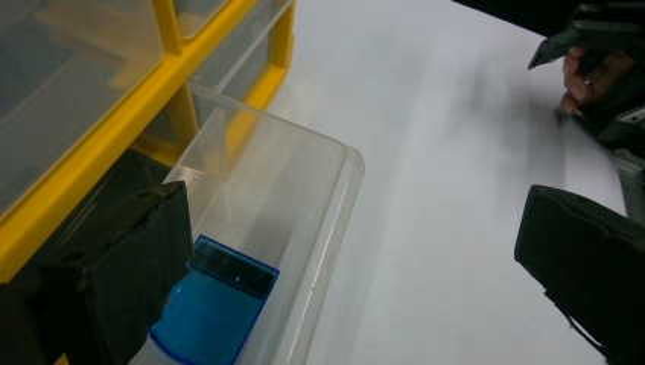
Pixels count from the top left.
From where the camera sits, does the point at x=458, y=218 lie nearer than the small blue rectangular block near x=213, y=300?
no
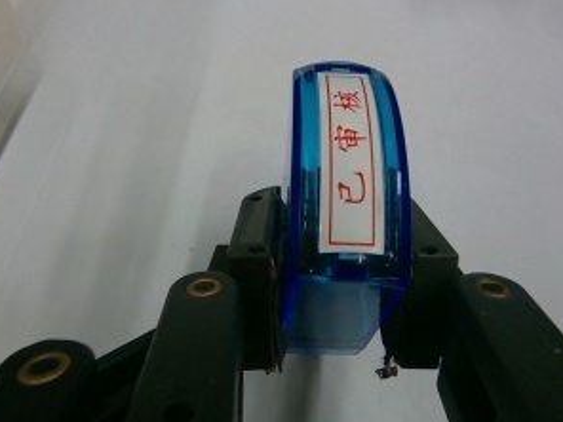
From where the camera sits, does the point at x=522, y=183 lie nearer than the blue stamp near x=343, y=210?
no
